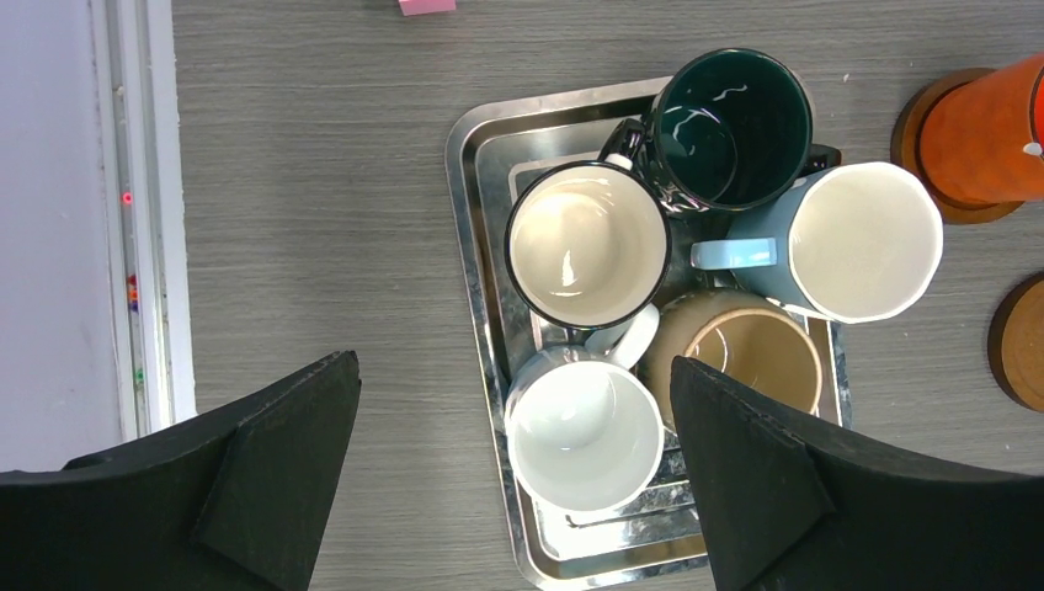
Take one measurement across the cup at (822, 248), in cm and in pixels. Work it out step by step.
Physical span ~ 8.0 cm
Opposite edges: (787, 190), (867, 322)
Span in pixels = sqrt((867 - 787)**2 + (322 - 190)**2) = 154 px
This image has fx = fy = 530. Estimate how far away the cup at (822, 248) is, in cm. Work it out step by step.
Depth = focal length * physical span / span in pixels = 530 * 8.0 / 154 = 27.5 cm
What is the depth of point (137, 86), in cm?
37.5
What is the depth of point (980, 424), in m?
0.401
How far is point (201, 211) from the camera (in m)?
0.363
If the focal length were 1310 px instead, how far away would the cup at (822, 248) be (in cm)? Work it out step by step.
Depth = focal length * physical span / span in pixels = 1310 * 8.0 / 154 = 68.1 cm
